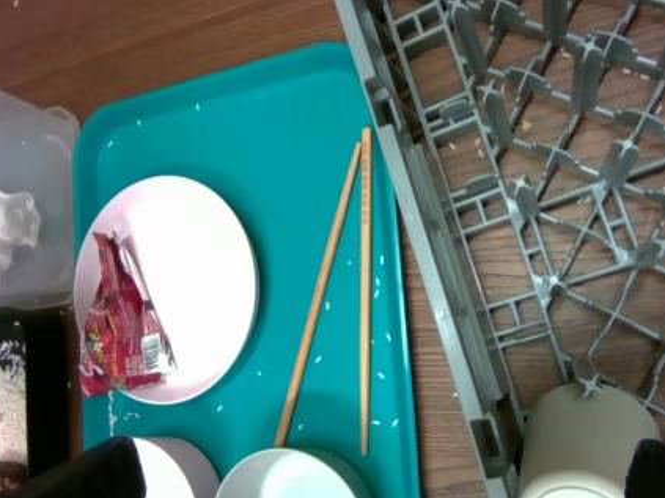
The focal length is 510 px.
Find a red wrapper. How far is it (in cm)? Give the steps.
Location: (126, 357)
Edges: (128, 253), (128, 388)
Size in pixels = 388 − 253 = 135 px
Real size ≈ 11.4 cm
Depth = focal length × real size ÷ size in pixels = 510 × 11.4 ÷ 135 = 43.1 cm
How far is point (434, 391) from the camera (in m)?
0.360
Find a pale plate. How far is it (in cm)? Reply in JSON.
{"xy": [169, 211], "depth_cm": 42.7}
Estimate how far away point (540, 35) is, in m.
0.339
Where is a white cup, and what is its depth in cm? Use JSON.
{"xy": [587, 431], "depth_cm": 25.4}
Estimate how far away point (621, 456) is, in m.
0.235
